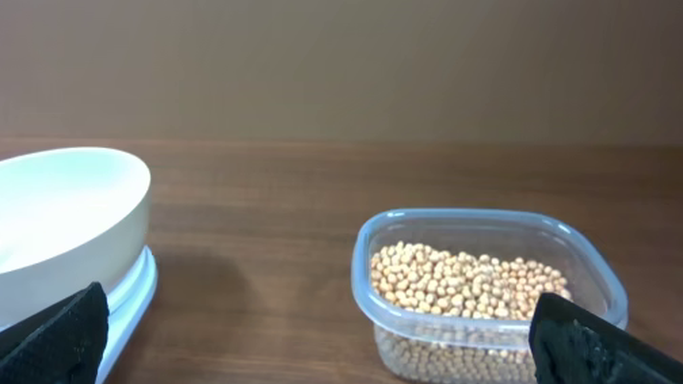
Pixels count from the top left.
In 3D, how far are the fingertips from the bowl at (x=21, y=234)? [centimetres]
Answer: Approx. 36.4 cm.
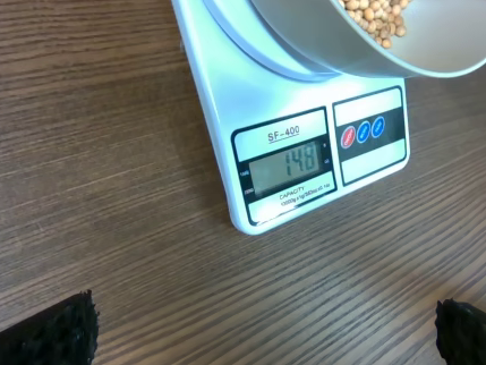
In 3D, how far are the fingertips from the lit scale display at (x=287, y=164)? [centimetres]
Answer: Approx. 12.7 cm.
